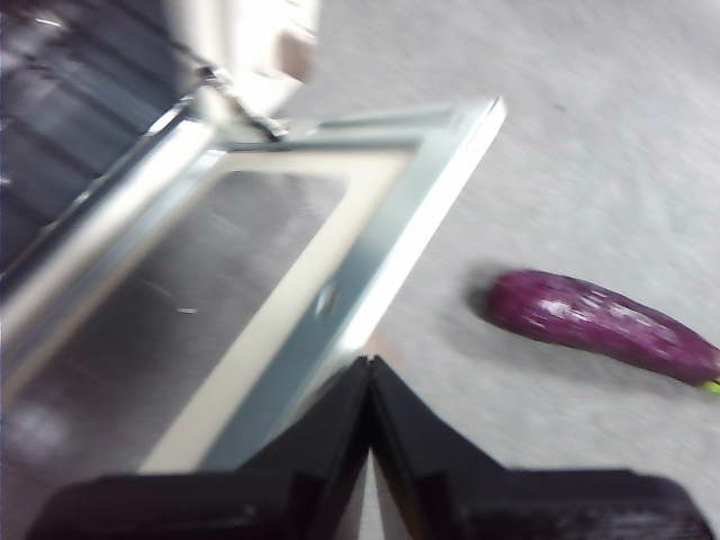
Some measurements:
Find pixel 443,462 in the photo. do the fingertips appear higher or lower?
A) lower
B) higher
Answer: B)
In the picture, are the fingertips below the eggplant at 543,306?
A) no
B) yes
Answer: B)
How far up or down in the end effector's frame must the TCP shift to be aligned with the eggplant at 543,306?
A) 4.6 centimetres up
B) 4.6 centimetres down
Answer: B)
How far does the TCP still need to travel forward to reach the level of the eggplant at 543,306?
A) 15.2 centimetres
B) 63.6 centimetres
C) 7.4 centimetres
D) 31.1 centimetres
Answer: A)
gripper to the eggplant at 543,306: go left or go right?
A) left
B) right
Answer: B)
